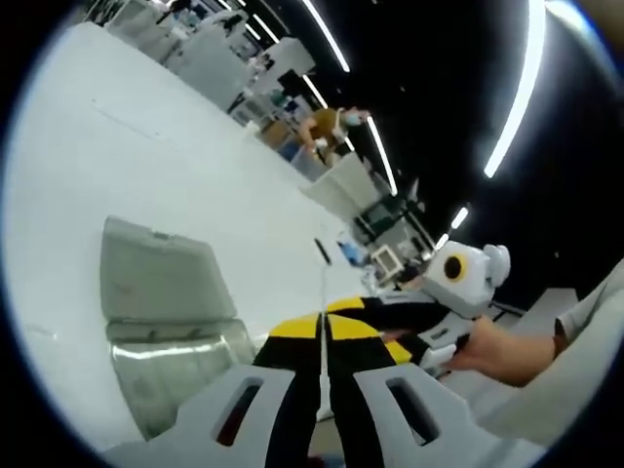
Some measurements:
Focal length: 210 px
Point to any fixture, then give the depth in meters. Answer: (166, 312), 0.156m
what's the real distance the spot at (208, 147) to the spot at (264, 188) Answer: About 0.249m.
